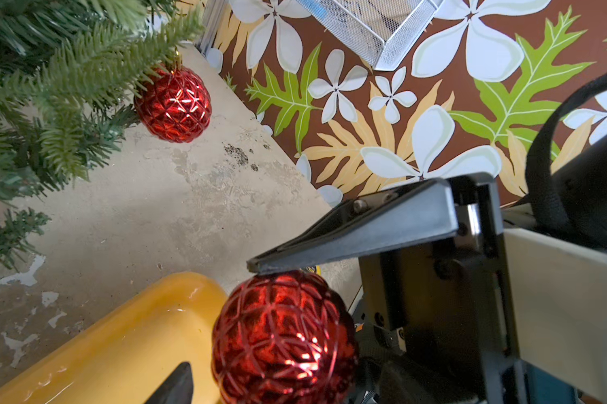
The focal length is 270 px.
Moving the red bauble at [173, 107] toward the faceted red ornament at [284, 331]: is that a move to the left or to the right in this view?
Right.
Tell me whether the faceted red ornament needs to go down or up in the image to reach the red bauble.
Up.
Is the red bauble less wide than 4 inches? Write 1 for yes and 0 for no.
1
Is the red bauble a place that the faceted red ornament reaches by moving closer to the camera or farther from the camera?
Farther.
